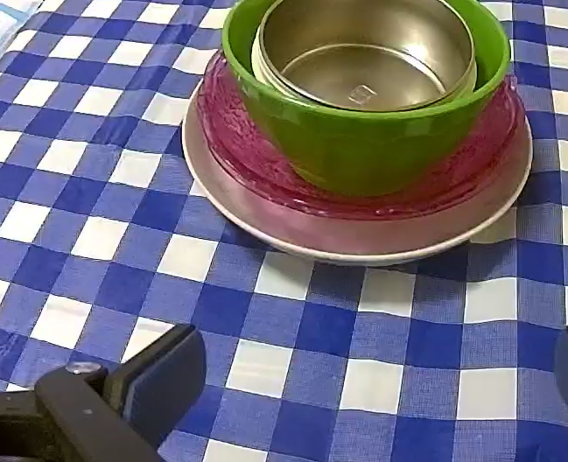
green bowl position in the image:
column 382, row 142
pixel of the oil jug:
not visible
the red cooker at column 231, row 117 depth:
no red cooker visible
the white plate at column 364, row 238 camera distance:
320 mm
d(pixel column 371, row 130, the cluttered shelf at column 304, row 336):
cluttered shelf not found
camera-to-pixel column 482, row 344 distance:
314 mm
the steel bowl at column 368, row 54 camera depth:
380 mm
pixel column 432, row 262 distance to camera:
352 mm
